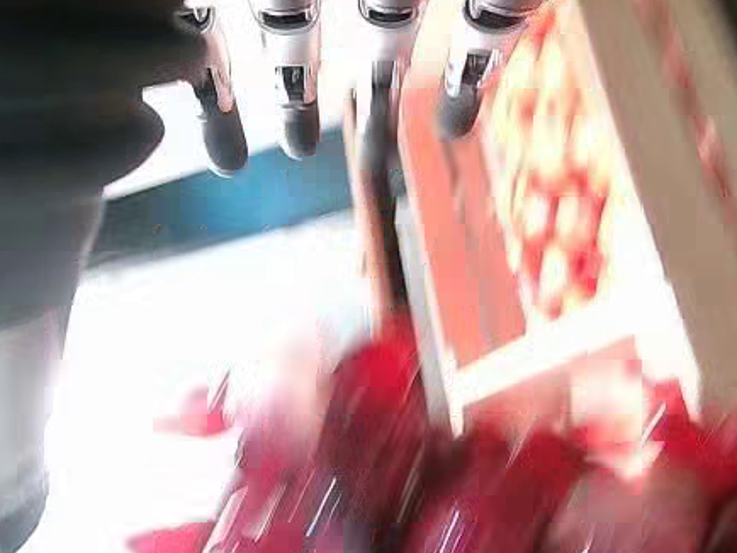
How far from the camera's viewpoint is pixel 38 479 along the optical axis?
62 mm

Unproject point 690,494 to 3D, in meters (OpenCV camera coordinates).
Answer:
(0.069, 0.047, 0.117)

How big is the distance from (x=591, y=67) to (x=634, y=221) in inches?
4.87

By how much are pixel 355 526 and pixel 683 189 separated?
0.343 metres

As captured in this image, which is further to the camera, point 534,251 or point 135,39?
point 534,251

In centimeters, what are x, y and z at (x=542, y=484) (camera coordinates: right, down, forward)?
(3.9, 4.7, 12.1)

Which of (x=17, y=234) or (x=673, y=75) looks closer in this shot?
(x=17, y=234)

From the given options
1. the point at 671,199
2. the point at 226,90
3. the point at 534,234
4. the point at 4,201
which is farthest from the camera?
the point at 534,234

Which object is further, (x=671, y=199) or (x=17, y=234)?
(x=671, y=199)

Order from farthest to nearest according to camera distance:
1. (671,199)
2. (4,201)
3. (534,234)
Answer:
1. (534,234)
2. (671,199)
3. (4,201)

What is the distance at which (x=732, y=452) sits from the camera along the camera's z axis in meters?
0.125

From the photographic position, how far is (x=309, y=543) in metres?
0.131

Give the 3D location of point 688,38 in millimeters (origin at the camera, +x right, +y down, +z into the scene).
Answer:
(241, -180, 431)

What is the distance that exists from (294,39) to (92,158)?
99 mm

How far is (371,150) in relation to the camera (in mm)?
161

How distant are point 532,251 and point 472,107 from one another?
0.516m

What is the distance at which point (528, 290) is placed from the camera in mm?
661

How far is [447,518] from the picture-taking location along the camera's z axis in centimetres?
12.1

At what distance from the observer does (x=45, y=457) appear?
62mm

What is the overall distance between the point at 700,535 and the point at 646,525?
0.012 meters

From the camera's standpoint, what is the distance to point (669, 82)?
40.9 cm

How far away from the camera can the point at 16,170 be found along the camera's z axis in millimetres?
48

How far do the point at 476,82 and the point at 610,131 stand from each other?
0.929 ft
